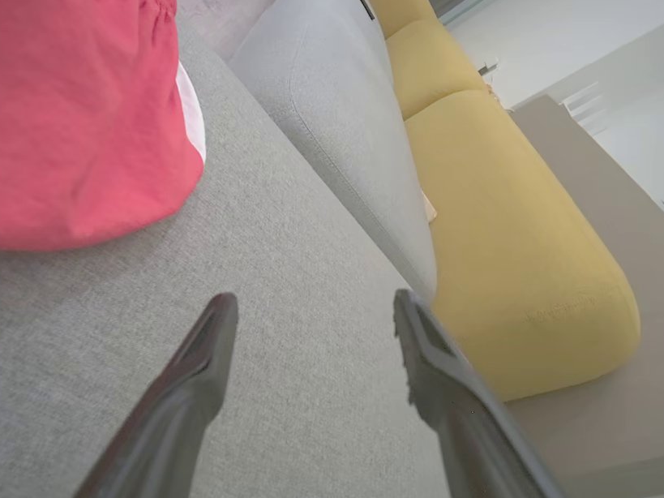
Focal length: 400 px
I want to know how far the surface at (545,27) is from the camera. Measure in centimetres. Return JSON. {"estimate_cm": 219.5}
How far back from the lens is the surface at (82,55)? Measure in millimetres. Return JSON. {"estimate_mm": 121}
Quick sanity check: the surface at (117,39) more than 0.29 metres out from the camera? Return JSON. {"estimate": false}
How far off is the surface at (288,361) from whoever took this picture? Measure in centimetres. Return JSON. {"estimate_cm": 22.9}
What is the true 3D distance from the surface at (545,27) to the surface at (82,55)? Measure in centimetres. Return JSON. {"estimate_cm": 265.9}
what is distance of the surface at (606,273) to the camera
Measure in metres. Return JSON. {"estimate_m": 0.789}
